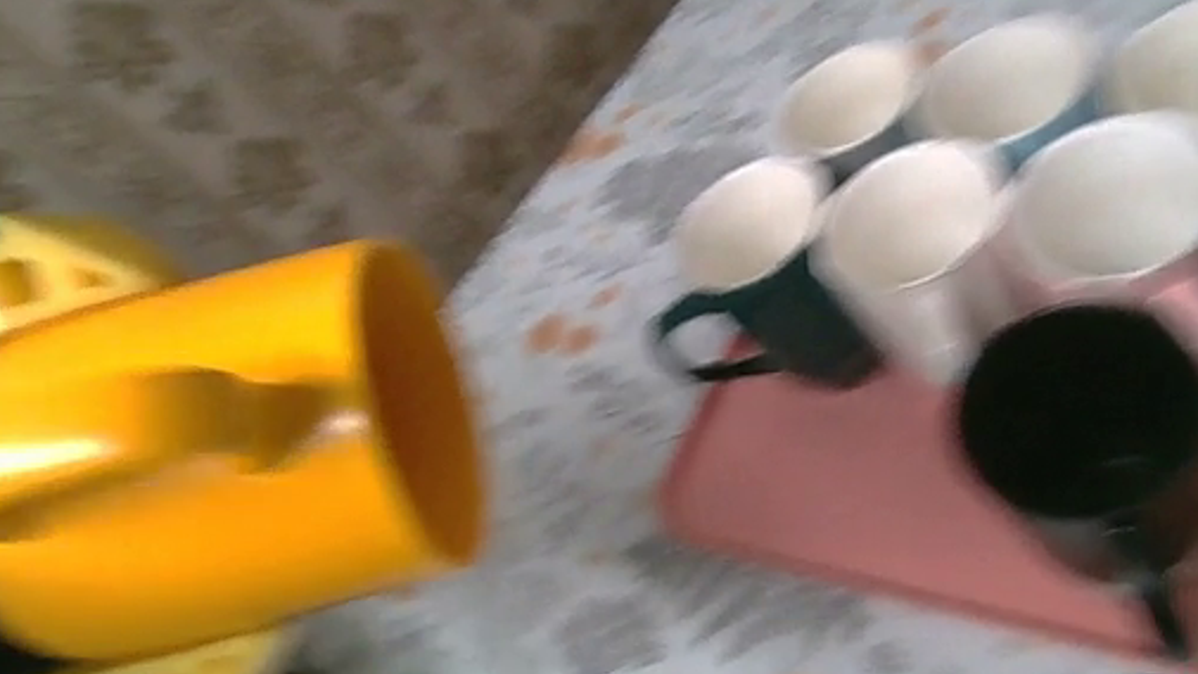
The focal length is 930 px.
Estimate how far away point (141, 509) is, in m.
0.179
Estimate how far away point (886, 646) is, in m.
0.416
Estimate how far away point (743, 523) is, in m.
0.492
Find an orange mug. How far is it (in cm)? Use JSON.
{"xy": [219, 456], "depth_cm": 16.0}
